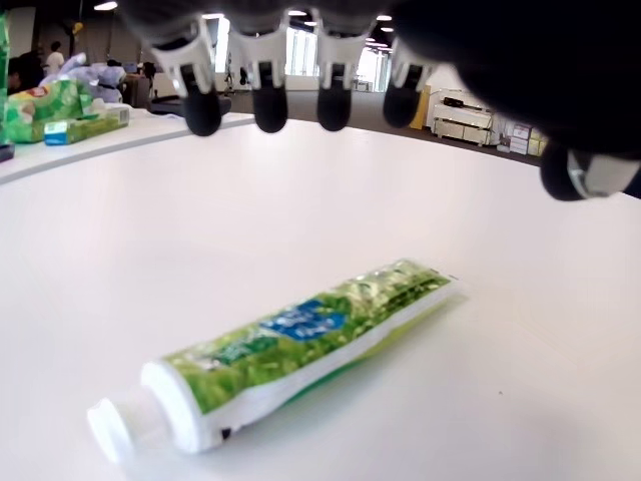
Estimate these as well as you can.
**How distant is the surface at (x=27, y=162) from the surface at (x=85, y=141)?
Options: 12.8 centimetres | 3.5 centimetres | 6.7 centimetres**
12.8 centimetres

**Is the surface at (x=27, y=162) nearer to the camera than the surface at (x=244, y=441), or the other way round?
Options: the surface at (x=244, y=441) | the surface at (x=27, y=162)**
the surface at (x=244, y=441)

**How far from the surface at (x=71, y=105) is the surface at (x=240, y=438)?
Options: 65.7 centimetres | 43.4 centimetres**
65.7 centimetres

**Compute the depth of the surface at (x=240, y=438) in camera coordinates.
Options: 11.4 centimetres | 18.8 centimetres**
11.4 centimetres

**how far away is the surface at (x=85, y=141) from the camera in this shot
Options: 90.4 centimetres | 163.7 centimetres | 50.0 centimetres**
50.0 centimetres

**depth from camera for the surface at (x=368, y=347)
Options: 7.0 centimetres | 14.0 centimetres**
14.0 centimetres

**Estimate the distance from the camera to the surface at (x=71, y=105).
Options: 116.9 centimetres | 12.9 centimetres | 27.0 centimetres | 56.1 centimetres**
56.1 centimetres

